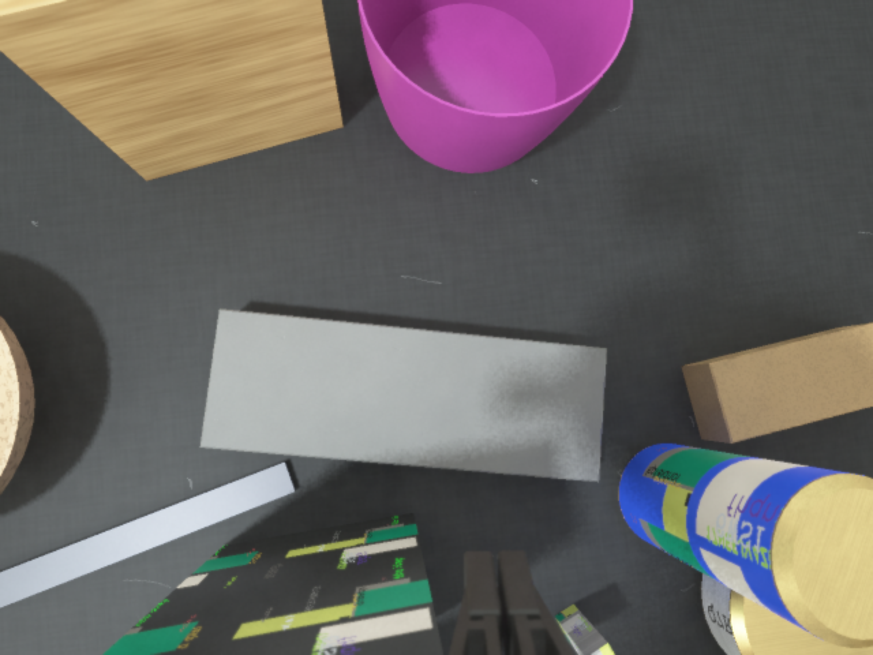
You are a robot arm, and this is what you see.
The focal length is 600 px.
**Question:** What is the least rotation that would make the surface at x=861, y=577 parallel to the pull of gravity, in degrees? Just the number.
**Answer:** 90

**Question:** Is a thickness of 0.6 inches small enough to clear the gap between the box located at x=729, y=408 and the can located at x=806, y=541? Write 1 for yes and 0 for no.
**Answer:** 0

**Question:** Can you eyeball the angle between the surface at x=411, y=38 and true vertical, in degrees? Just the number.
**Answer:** 90

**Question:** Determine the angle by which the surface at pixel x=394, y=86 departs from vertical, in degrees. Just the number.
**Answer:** 3

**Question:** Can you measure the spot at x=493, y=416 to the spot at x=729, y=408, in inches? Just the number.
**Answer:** 4.6

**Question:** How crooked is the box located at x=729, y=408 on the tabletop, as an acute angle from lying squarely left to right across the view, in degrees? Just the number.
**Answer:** 13

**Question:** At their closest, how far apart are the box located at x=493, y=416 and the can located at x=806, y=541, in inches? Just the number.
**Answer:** 0.8

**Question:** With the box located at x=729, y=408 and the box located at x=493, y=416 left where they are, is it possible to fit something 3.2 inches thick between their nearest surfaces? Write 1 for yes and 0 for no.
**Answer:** 0

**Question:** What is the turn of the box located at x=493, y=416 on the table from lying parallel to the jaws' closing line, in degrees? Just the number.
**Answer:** 6

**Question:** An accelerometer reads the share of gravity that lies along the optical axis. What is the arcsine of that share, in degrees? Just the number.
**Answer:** 82

